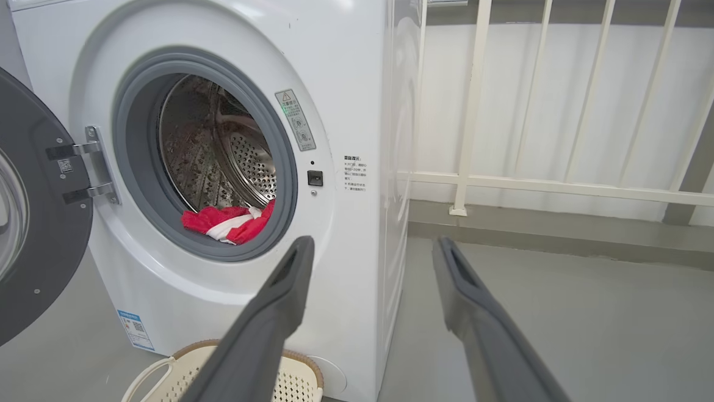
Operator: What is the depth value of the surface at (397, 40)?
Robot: 391mm
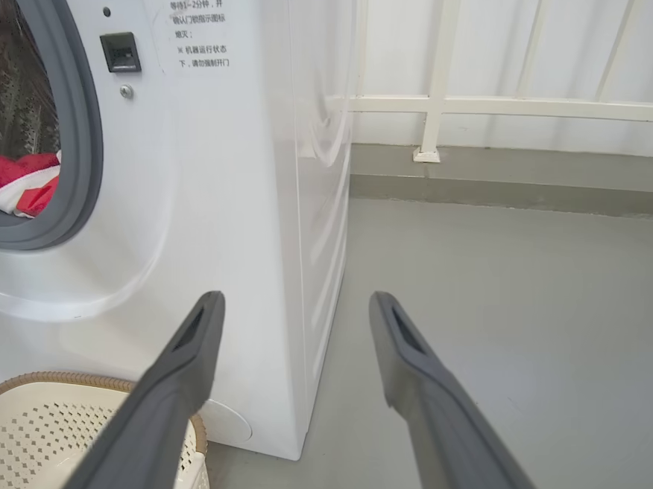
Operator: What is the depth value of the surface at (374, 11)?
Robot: 1039mm
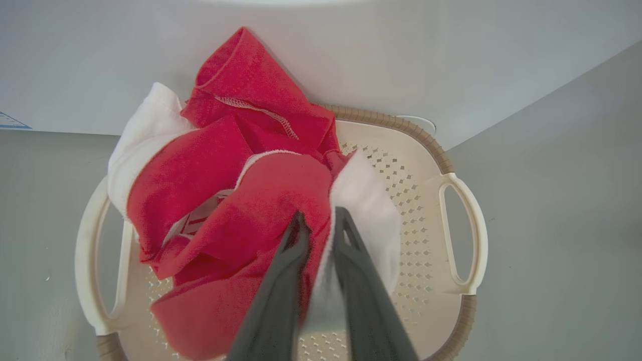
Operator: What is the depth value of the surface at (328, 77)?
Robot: 226mm
